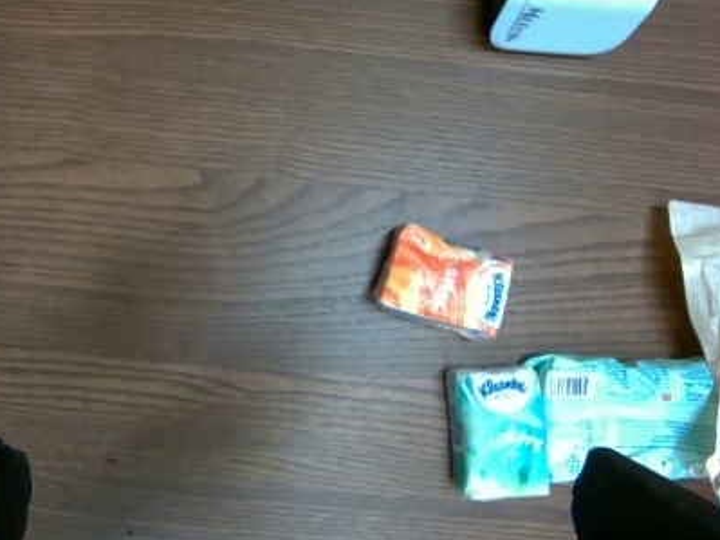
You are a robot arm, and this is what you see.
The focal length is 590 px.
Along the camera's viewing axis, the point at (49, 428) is thirty-four centimetres out.
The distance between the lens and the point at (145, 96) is thirty-six centimetres.
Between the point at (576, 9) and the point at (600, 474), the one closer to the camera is the point at (600, 474).
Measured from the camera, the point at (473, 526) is thirty-eight centimetres away.
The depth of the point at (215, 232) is thirty-six centimetres.
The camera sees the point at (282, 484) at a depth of thirty-six centimetres.
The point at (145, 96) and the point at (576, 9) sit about twenty-seven centimetres from each other.
